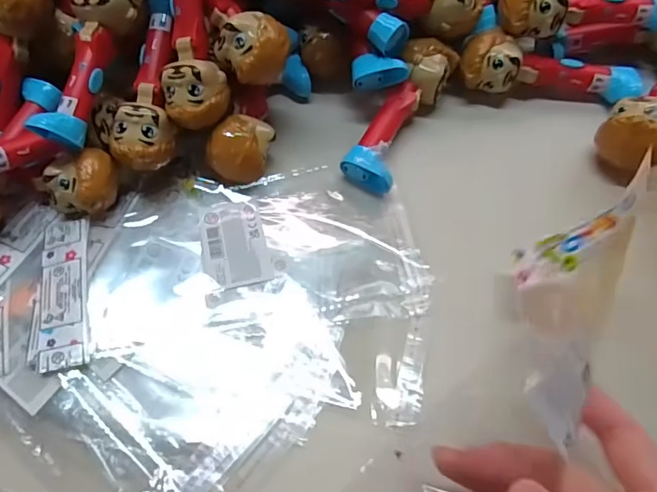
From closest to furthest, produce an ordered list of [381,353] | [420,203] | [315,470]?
1. [315,470]
2. [381,353]
3. [420,203]

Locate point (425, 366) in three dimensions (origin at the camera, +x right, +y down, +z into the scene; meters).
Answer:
(0.056, 0.069, 0.315)

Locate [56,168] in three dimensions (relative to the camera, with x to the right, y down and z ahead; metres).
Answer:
(-0.174, -0.050, 0.322)

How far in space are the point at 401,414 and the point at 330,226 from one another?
12.3 centimetres

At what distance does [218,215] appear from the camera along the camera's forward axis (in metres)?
0.34

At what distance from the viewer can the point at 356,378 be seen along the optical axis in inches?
12.16

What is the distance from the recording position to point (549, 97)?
1.344ft

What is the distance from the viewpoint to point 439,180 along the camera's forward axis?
37.4 centimetres

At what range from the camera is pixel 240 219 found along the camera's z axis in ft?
1.12

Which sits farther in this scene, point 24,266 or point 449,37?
point 449,37

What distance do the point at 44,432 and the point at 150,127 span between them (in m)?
0.19

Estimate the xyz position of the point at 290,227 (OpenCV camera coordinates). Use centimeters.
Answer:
(-2.5, -1.3, 34.7)

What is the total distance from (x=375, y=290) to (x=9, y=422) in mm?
223

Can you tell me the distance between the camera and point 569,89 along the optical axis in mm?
402

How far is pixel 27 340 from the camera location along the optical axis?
0.989ft

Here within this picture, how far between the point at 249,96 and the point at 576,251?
0.23 m

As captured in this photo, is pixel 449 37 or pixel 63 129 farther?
pixel 449 37

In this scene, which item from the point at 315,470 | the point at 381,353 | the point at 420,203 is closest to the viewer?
the point at 315,470

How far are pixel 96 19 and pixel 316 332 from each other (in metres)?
0.24

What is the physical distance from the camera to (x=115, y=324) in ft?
1.01

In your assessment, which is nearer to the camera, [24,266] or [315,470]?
[315,470]

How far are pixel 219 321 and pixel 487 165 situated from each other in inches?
8.46

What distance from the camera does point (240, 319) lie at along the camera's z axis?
317 millimetres
